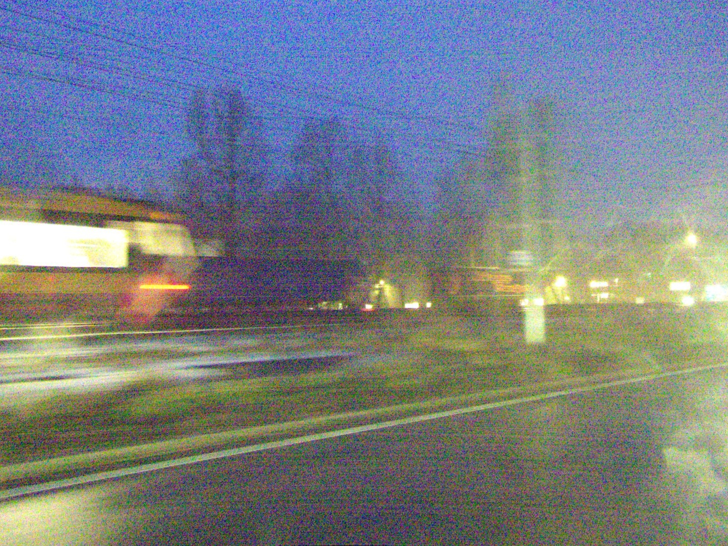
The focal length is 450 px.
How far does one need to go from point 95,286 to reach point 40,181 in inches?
115

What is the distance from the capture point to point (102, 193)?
39.8 ft

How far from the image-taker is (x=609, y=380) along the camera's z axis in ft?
23.6

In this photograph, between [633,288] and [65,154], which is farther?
[633,288]

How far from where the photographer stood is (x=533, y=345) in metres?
8.85

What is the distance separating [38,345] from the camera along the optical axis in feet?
23.1

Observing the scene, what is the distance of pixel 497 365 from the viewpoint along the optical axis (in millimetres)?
7208

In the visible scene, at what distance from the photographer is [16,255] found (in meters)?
11.0

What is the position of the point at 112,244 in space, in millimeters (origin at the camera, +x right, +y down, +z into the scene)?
(-6993, -756, 12205)

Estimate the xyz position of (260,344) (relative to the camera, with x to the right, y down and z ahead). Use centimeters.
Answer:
(-200, 133, 859)

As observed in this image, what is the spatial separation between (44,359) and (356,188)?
39.2 meters

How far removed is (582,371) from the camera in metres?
7.27

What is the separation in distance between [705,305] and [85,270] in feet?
85.0

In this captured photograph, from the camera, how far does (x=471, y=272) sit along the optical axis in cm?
4107

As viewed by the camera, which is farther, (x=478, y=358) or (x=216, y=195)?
(x=216, y=195)

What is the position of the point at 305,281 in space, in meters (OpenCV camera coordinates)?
(-4.21, 0.60, 31.95)

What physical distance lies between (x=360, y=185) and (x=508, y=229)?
115 feet

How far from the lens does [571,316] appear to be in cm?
1528

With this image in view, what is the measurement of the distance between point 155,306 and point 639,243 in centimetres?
1912

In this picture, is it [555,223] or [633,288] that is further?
[633,288]

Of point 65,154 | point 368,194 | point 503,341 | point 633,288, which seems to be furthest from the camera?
point 368,194

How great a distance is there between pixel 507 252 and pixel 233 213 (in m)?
32.6

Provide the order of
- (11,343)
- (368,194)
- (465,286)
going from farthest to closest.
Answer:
(368,194) → (465,286) → (11,343)
